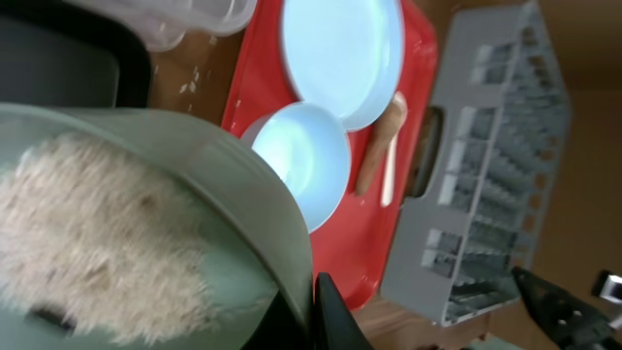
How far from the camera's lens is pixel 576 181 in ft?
2.79

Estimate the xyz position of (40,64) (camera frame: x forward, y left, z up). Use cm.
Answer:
(18.3, 15.9, 6.5)

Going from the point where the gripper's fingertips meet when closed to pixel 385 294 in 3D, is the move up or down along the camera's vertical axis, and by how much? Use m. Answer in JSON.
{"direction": "down", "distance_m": 0.153}

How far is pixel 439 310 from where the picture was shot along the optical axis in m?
0.44

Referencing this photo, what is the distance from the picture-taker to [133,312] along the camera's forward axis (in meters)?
0.11

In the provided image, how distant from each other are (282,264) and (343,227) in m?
0.34

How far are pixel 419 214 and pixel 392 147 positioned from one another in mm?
120

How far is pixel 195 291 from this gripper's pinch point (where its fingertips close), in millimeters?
46

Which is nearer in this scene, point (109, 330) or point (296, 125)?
point (109, 330)

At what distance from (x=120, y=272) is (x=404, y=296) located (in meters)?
0.45

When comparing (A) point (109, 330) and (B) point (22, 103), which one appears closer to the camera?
(A) point (109, 330)

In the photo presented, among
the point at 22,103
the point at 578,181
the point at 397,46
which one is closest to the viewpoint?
the point at 22,103

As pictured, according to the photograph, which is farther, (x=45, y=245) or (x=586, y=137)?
(x=586, y=137)

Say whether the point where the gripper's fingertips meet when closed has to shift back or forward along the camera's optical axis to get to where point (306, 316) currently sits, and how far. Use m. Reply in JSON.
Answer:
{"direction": "back", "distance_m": 0.026}

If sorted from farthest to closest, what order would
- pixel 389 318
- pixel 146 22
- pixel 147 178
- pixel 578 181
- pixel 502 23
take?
pixel 578 181
pixel 389 318
pixel 502 23
pixel 146 22
pixel 147 178

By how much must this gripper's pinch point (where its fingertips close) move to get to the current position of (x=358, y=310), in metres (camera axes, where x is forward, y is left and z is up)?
(0.369, -0.069, -0.165)

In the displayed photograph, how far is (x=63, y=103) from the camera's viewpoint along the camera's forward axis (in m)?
0.19

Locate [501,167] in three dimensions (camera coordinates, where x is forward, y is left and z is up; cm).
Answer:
(54.2, -32.7, 1.4)

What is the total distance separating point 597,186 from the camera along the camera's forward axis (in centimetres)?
82.2

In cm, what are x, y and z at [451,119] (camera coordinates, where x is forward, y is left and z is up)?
(47.4, -21.1, 8.6)

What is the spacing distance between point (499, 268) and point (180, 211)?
79.9cm

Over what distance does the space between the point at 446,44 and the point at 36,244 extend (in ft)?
1.80

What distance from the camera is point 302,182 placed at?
0.33 metres

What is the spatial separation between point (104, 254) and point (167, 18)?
0.18 m

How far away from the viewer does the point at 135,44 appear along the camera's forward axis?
0.18 meters

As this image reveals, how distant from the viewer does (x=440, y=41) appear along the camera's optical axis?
487mm

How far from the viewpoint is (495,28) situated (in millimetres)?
452
